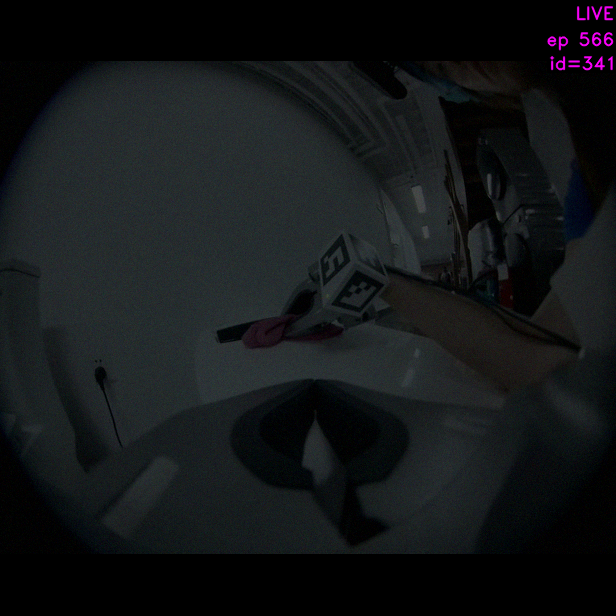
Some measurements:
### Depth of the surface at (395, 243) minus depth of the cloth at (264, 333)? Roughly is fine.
approx. 1937 millimetres

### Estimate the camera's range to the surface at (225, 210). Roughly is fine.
approx. 463 millimetres

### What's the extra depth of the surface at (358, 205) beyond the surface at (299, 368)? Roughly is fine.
approx. 1127 millimetres

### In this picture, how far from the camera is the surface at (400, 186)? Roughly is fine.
approx. 2195 millimetres

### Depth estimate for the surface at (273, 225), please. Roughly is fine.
approx. 615 millimetres

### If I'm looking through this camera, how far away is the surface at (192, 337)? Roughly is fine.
approx. 387 millimetres

